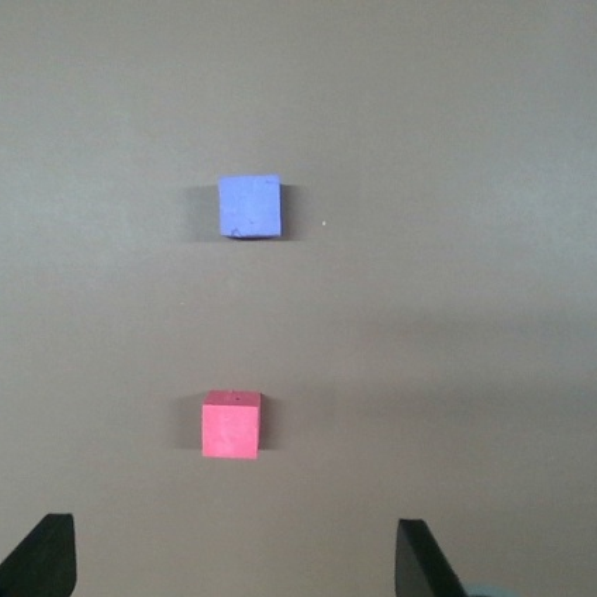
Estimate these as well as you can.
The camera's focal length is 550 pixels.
How far away from the viewer does the pinkish-red cube sit?
Answer:
The camera depth at the pinkish-red cube is 59.0 centimeters.
how wide the pinkish-red cube is?
Answer:
Side to side, the width of the pinkish-red cube is about 6.4 centimeters.
